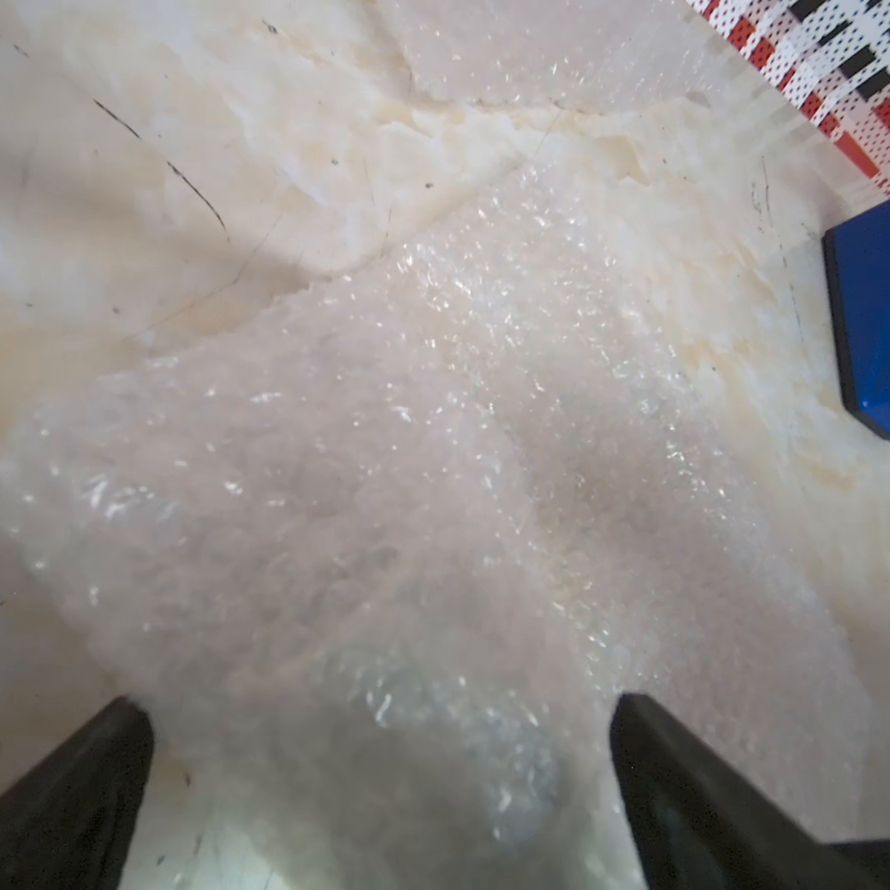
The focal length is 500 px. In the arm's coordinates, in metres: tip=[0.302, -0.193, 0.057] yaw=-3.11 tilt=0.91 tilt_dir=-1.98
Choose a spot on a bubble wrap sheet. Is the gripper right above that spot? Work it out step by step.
Bubble wrap sheet: pixel (601, 57)
Spot straight below the gripper: (299, 695)
Error right in the picture ≈ 0.160 m
Error up in the picture ≈ 0.301 m
Picture right, in the arm's axes = (cos(yaw), sin(yaw)) = (cos(-3.11), sin(-3.11)) = (-1.000, -0.032)
Picture up, in the arm's axes = (-sin(yaw), cos(yaw)) = (0.032, -1.000)
Move = error right × picture right + error up × picture up = 0.160 × (-1.000, -0.032) + 0.301 × (0.032, -1.000) = (-0.150, -0.306) m
New position = tip + move = (0.302, -0.193) + (-0.150, -0.306) = (0.152, -0.499) m
Length of the move = √((-0.150)² + (-0.306)²) = 0.341 m
Lined up (within 0.02 m)? 0.341 ≥ 0.02, so no
